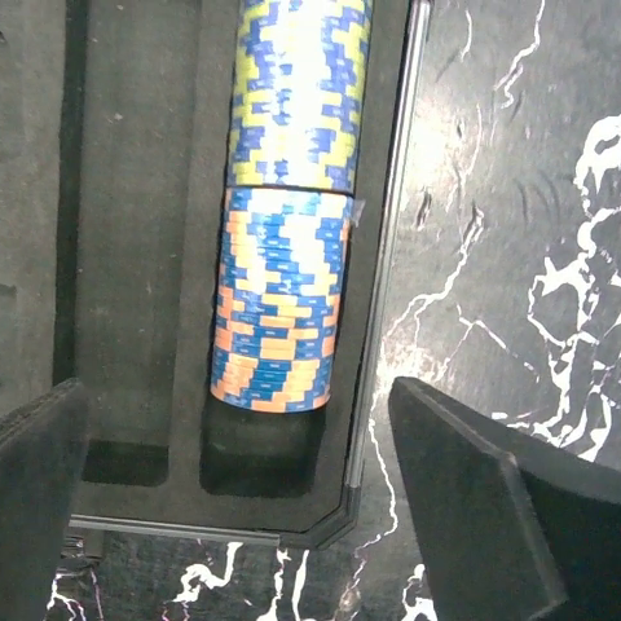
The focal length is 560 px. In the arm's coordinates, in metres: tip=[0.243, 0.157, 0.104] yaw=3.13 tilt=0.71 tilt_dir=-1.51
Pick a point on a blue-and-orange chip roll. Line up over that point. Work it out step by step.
Blue-and-orange chip roll: at (281, 304)
Where the gripper would land: (245, 366)
Error right in the image ≈ 0.011 m
Error up in the image ≈ 0.019 m
Image right, in the arm's axes = (cos(yaw), sin(yaw)) = (cos(3.13), sin(3.13)) = (-1.000, 0.012)
Image up, in the arm's axes = (-sin(yaw), cos(yaw)) = (-0.012, -1.000)
Move = error right × image right + error up × image up = 0.011 × (-1.000, 0.012) + 0.019 × (-0.012, -1.000) = (-0.011, -0.019) m
New position = tip + move = (0.243, 0.157) + (-0.011, -0.019) = (0.232, 0.138) m
Distance to move = √((-0.011)² + (-0.019)²) = 0.022 m
Already lined up (within 0.02 m)? 0.022 ≥ 0.02, so no
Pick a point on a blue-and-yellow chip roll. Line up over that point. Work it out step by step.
Blue-and-yellow chip roll: at (300, 91)
Where the gripper would land: (245, 366)
Error right in the image ≈ 0.016 m
Error up in the image ≈ 0.079 m
Image right, in the arm's axes = (cos(yaw), sin(yaw)) = (cos(3.13), sin(3.13)) = (-1.000, 0.012)
Image up, in the arm's axes = (-sin(yaw), cos(yaw)) = (-0.012, -1.000)
Move = error right × image right + error up × image up = 0.016 × (-1.000, 0.012) + 0.079 × (-0.012, -1.000) = (-0.017, -0.079) m
New position = tip + move = (0.243, 0.157) + (-0.017, -0.079) = (0.226, 0.078) m
Distance to move = √((-0.017)² + (-0.079)²) = 0.081 m
Already lined up (within 0.02 m)? 0.081 ≥ 0.02, so no
